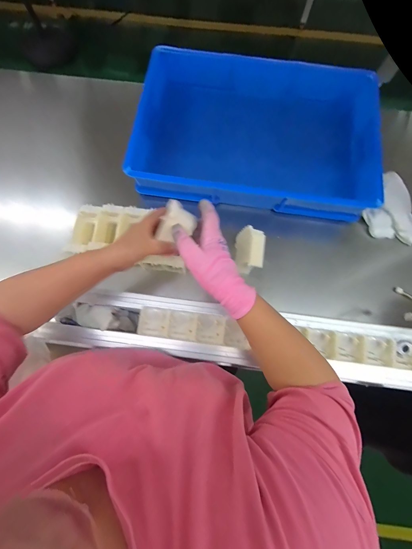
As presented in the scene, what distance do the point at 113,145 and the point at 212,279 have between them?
143.3cm

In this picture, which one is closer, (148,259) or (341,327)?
(341,327)

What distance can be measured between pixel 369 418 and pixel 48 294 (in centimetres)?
94.6

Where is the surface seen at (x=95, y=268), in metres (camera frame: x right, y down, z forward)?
(-0.163, -0.008, 0.349)

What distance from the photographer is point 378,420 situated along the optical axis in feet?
2.397

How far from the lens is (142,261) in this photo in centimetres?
54.0

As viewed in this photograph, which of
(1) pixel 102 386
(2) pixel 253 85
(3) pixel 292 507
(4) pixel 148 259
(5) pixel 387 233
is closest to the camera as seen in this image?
(3) pixel 292 507

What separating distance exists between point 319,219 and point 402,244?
0.234 m

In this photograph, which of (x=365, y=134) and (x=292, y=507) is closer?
(x=292, y=507)

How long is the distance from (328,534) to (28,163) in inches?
66.99

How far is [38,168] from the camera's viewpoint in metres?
1.321

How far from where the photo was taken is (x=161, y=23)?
204.0cm

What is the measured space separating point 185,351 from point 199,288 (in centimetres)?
28.7

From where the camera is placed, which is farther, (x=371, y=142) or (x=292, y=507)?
(x=371, y=142)

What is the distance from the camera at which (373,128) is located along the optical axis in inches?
24.39

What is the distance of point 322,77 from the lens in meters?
0.644

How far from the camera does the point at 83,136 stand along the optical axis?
128.2 centimetres

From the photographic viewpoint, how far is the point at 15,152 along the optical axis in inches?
47.15

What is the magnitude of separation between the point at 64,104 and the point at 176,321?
125.1cm

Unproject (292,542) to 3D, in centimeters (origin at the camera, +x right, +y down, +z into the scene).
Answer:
(5.2, 16.1, 14.3)

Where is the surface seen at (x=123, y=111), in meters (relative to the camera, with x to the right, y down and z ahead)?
(-0.438, -0.859, 1.251)

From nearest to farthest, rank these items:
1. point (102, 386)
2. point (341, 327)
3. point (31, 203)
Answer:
1. point (102, 386)
2. point (341, 327)
3. point (31, 203)

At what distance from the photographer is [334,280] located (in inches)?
34.59
